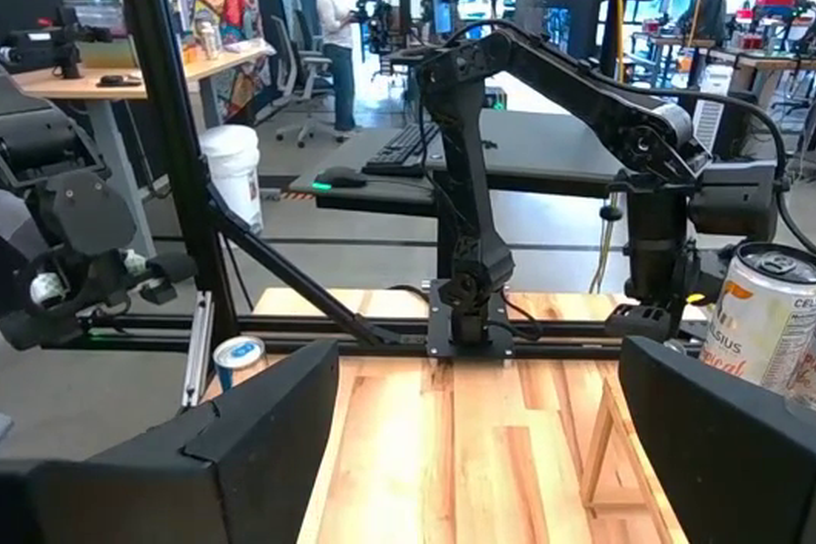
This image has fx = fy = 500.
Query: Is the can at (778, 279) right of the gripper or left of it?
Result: right
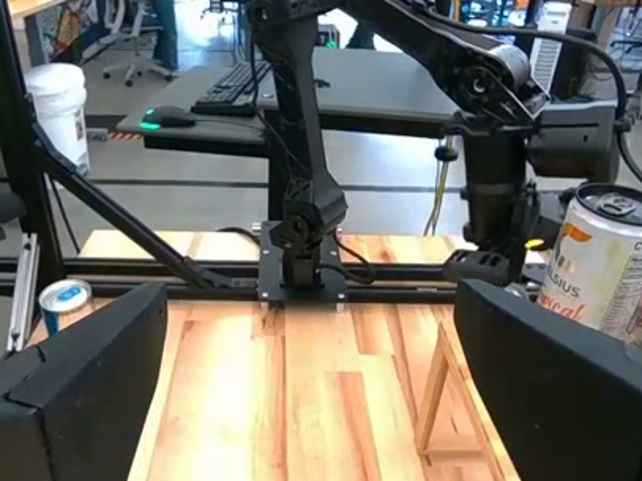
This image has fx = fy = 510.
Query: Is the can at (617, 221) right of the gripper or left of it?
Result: right
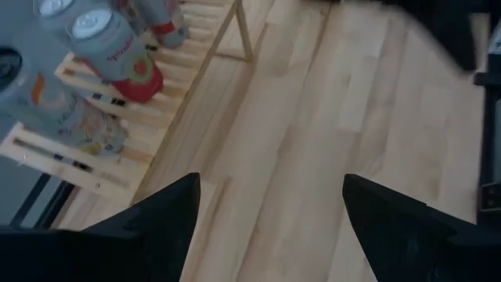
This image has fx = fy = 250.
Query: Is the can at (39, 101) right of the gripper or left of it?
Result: left
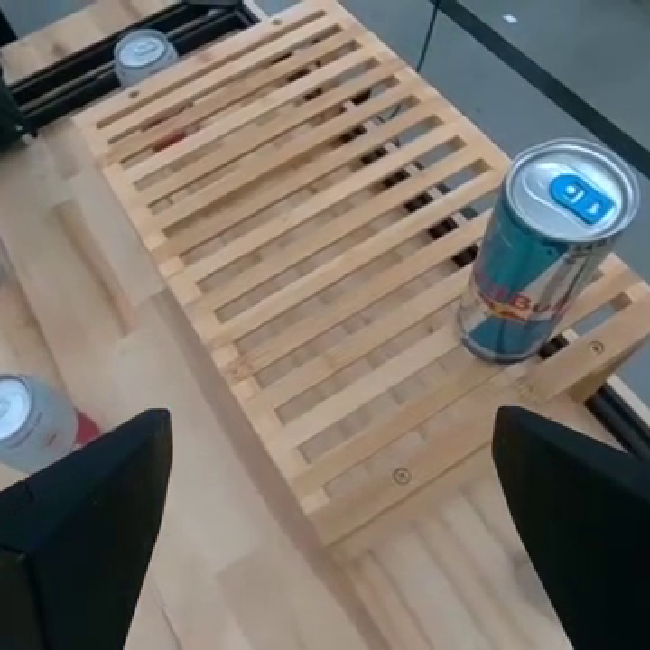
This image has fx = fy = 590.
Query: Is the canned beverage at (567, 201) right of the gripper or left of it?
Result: right
